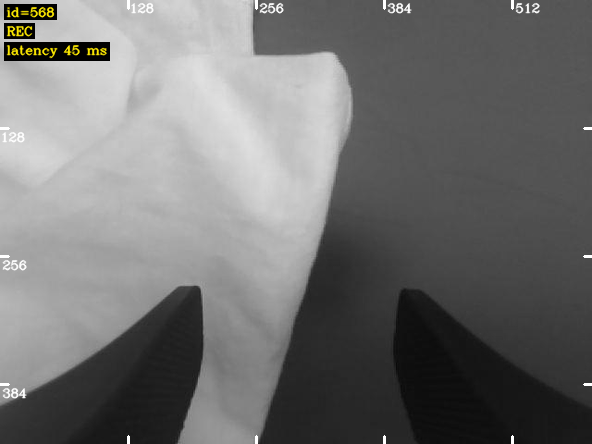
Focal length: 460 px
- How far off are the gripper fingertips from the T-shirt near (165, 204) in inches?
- approximately 2.5 inches
